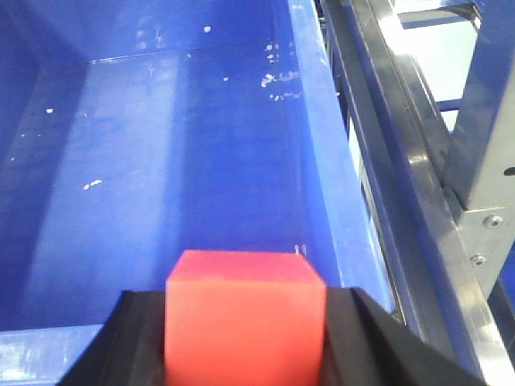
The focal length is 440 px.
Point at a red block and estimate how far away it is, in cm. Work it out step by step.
Location: (245, 313)
Edges: (166, 339), (322, 343)
Size in the image = sqrt((322 - 166)^2 + (343 - 339)^2) = 156 px
Actual size ≈ 3.3 cm
Depth = focal length * actual size / size in the image = 440 * 3.3 / 156 = 9.3 cm
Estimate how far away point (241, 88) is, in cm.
52.0
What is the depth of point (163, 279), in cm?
37.8
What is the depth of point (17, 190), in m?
0.46
